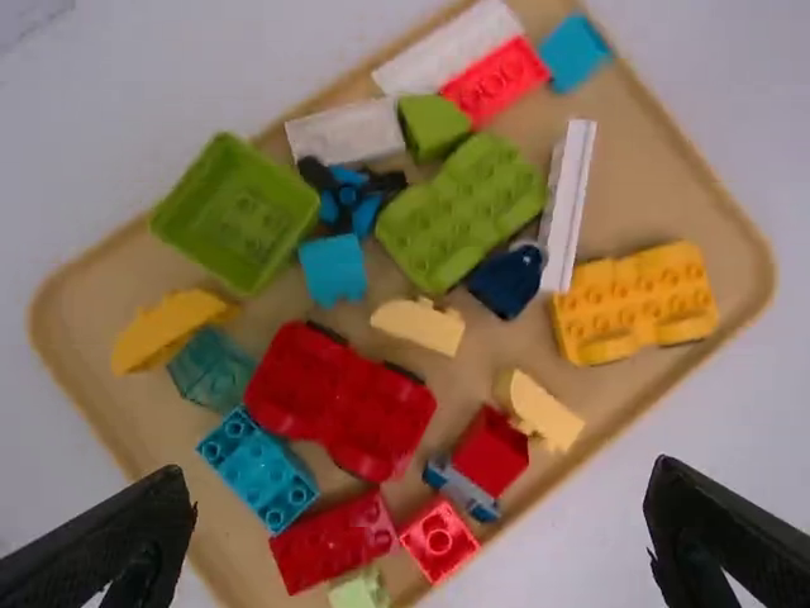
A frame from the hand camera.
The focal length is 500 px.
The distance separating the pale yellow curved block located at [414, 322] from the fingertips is 0.169 m.
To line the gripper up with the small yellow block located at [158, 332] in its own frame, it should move 0.133 m to the left and 0.050 m down.
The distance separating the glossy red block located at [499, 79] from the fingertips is 0.273 m.
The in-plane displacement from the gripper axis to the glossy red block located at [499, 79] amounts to 0.050 m to the right and 0.066 m up.
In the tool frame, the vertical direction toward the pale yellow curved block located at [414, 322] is down.
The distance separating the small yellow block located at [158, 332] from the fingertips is 0.208 m.
